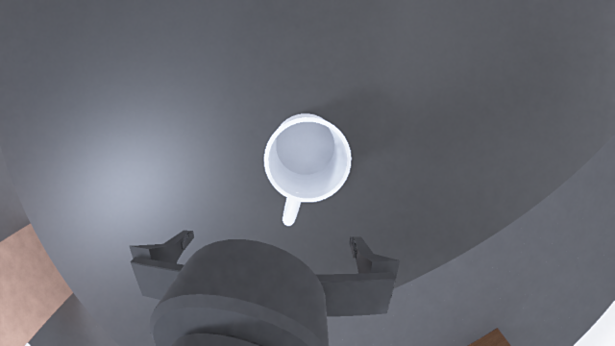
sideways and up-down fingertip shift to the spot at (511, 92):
296 mm right; 117 mm up
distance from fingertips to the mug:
126 mm
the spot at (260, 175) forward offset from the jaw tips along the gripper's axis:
124 mm
